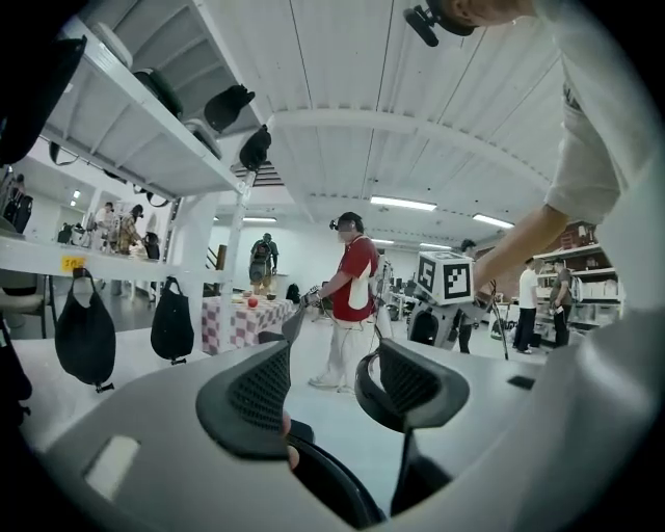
Compared with the point at (313, 253), is the point at (429, 259) farther from the camera? Answer yes or no.
Answer: no
Checking: how far is the point at (291, 219) from my camera right now? A rough figure will do. Tell me briefly.
Answer: The distance between the lens and the point at (291, 219) is 4.4 metres.
What's the z-distance of the point at (291, 174) from the camera? A rough figure will do. Tell me briefly.
Answer: Looking through the camera, the point at (291, 174) is about 2.4 metres away.
